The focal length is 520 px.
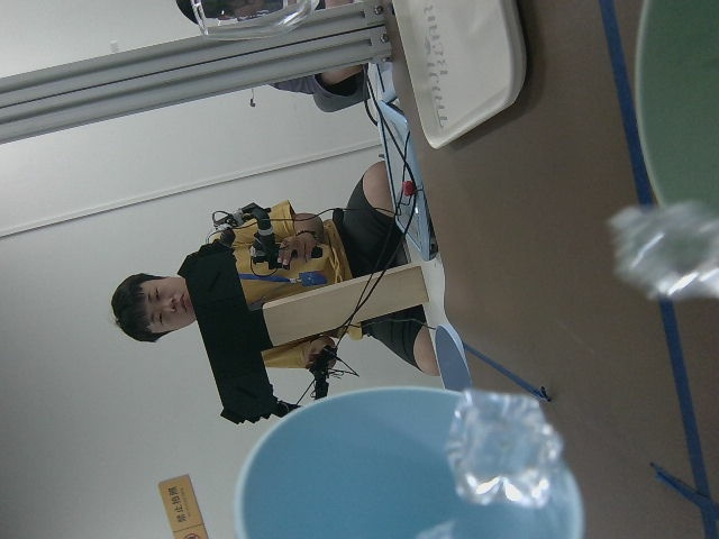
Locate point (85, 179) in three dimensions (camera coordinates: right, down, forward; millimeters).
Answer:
(-1257, -429, 2393)

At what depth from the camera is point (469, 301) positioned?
58.6cm

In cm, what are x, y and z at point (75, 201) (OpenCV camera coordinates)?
(-130.5, -32.6, 239.6)

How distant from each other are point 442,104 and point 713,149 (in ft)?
1.17

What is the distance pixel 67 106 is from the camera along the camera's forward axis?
1.900 feet

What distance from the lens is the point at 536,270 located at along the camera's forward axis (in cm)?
40.0

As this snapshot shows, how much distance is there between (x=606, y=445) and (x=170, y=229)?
7.749 ft

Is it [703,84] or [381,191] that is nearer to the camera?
[703,84]

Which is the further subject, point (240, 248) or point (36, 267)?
point (36, 267)

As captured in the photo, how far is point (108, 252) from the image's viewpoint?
2433mm

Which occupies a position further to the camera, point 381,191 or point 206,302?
point 381,191

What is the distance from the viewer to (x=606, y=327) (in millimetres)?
325

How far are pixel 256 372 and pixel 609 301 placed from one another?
1.03 meters

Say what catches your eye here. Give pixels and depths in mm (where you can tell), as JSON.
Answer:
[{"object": "ice cube", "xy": [499, 449]}, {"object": "bowl", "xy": [686, 91], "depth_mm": 160}]

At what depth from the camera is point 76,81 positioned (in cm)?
57.4

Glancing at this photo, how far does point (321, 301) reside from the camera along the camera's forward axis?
124.2 cm

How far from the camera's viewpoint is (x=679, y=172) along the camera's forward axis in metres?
0.16

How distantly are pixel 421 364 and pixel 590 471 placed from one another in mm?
1040
